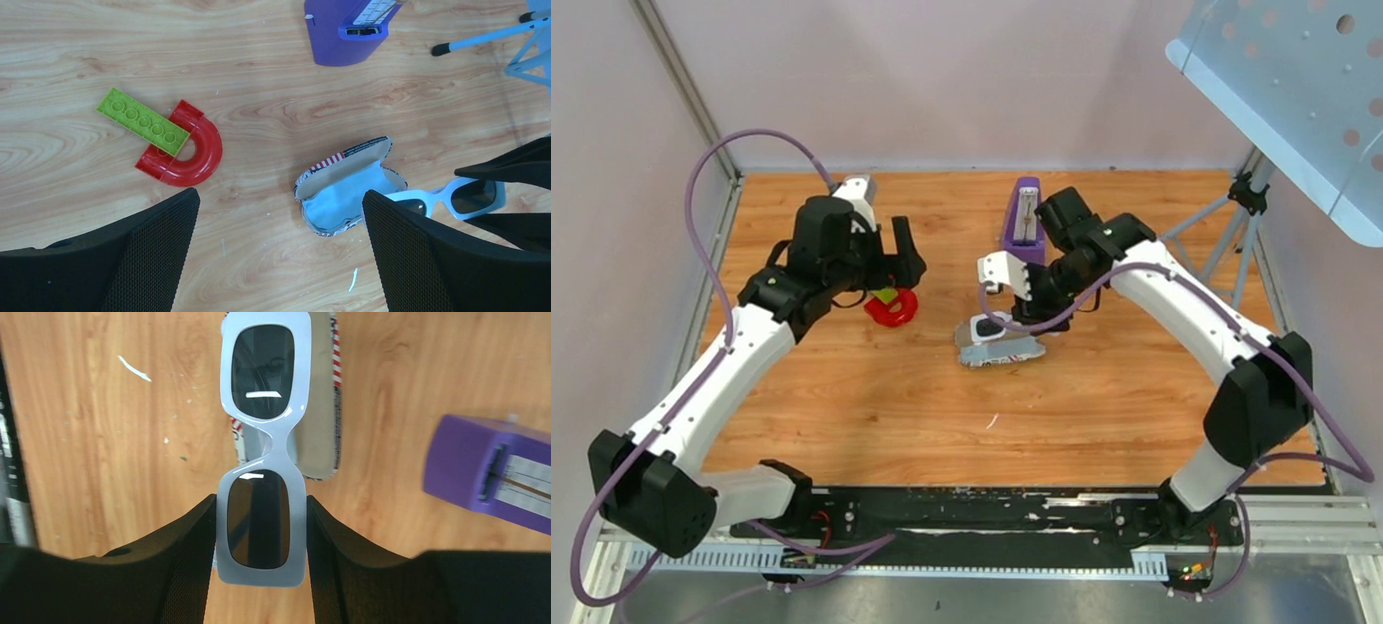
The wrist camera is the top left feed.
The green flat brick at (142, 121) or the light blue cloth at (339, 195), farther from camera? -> The light blue cloth.
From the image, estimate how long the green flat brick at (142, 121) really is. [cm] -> 10 cm.
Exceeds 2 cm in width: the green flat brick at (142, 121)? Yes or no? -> Yes.
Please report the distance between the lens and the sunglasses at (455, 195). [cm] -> 27 cm.
